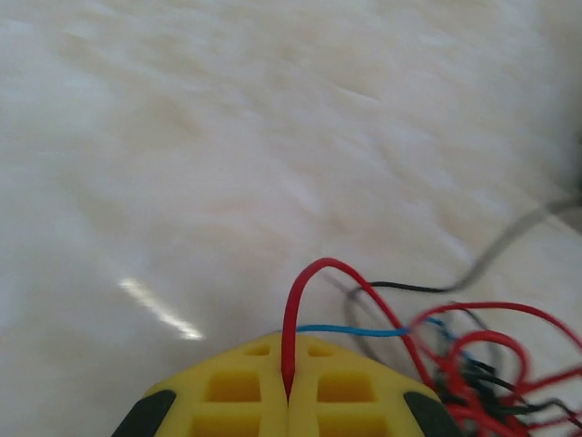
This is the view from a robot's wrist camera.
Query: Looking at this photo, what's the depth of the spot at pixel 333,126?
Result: Approximately 6.5 inches
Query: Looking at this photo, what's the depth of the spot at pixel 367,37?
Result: Approximately 7.4 inches
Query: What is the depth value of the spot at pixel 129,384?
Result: Approximately 4.6 inches
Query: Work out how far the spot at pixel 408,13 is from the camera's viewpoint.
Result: Approximately 7.8 inches
